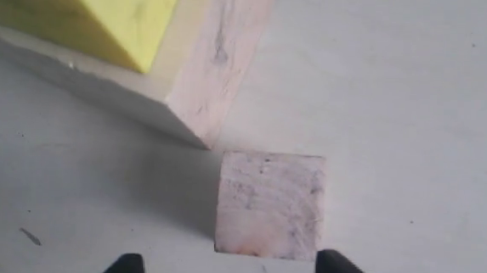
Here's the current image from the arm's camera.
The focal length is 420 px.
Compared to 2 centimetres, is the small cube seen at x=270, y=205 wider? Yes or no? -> Yes
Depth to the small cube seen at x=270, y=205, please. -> The distance between the lens and the small cube seen at x=270, y=205 is 15.5 centimetres.
